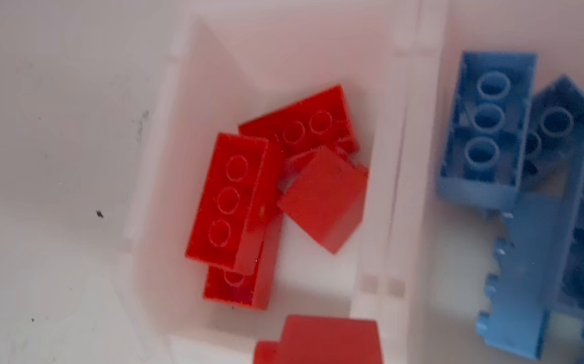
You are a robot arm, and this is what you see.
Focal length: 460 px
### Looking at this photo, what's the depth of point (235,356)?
20.9 cm

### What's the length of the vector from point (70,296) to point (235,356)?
16.0 cm

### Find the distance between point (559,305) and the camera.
16.1 cm

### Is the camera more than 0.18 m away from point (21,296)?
yes

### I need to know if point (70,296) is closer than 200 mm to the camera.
no

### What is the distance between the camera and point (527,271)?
18.5 cm

